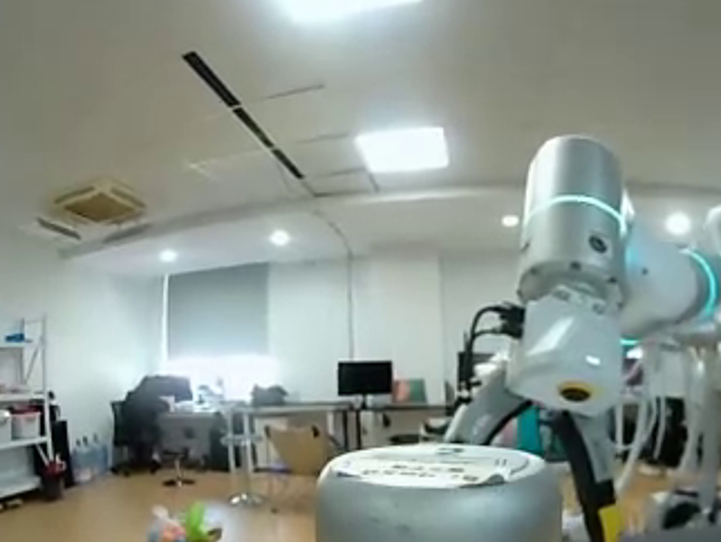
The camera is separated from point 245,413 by 4.7 m.
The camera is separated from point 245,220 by 4.4 m.
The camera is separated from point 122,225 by 4.4 m.
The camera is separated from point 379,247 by 5.3 m.
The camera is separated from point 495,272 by 5.1 m.
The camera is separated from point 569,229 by 0.4 m.
